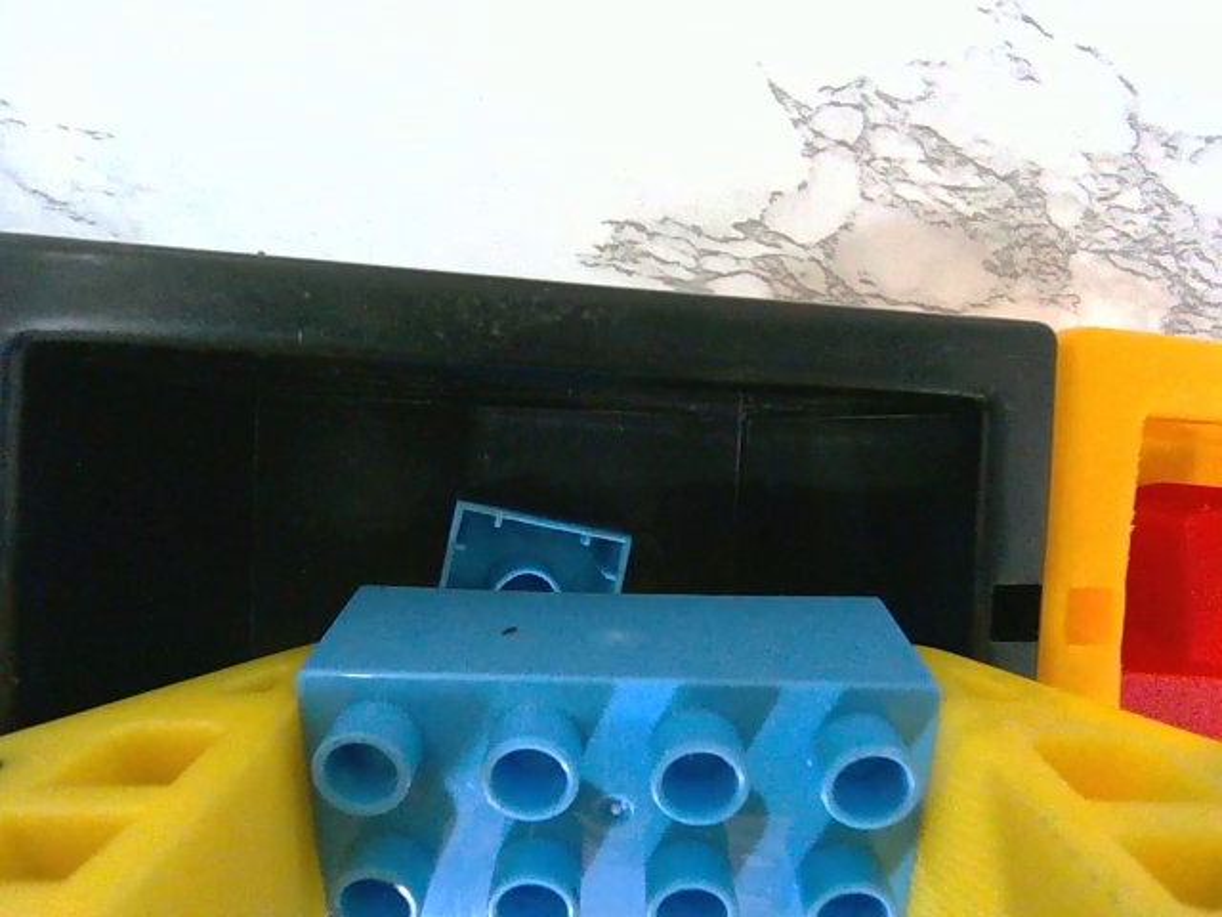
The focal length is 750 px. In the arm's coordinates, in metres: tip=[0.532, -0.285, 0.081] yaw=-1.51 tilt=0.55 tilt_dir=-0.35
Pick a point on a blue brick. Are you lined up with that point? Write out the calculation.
Blue brick: at (621, 746)
Spot straight below the gripper: (616, 688)
Gap right in the picture ≈ -0.004 m
Gap up in the picture ≈ 0.001 m
Picture right, in the arm's axes = (cos(yaw), sin(yaw)) = (cos(-1.51), sin(-1.51)) = (0.061, -0.998)
Picture up, in the arm's axes = (-sin(yaw), cos(yaw)) = (0.998, 0.061)
Move = gap right × picture right + gap up × picture up = -0.004 × (0.061, -0.998) + 0.001 × (0.998, 0.061) = (0.001, 0.004) m
New position = tip + move = (0.532, -0.285) + (0.001, 0.004) = (0.533, -0.281) m
Length of the move = √(0.001² + 0.004²) = 0.004 m
Lined up (within 0.02 m)? 0.004 < 0.02, so yes
